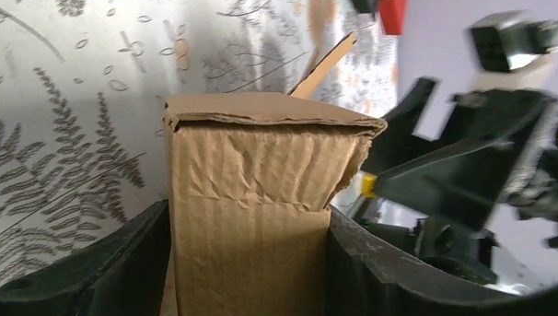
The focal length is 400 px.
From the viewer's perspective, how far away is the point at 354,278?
0.09 meters

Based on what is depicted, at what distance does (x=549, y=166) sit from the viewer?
318 millimetres

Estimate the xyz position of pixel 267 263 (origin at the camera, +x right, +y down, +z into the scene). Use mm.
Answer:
(-3, 28, 107)

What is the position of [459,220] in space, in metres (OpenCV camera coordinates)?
(0.118, 0.041, 0.267)

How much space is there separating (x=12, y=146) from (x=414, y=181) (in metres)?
0.22

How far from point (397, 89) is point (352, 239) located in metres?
0.68

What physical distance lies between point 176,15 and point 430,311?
187mm

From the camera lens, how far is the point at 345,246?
0.327 feet

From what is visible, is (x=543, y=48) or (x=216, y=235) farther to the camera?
(x=543, y=48)

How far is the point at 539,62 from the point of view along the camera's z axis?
1.000 feet

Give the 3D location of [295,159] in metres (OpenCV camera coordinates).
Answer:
(0.004, 0.000, 0.100)

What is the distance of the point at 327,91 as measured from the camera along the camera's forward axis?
40.7 centimetres

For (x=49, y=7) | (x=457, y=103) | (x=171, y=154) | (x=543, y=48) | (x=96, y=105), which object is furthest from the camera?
(x=457, y=103)

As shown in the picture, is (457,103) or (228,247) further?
(457,103)

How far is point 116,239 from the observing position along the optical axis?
98mm

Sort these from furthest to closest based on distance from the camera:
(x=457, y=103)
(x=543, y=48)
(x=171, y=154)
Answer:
(x=457, y=103), (x=543, y=48), (x=171, y=154)

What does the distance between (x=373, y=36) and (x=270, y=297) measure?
1.670 ft

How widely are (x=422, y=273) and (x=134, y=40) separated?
0.15 meters

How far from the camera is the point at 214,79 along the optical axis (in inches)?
9.15

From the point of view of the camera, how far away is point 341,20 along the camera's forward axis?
1.411 ft

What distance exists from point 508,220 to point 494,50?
53.3 centimetres

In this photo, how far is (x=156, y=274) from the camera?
113 mm
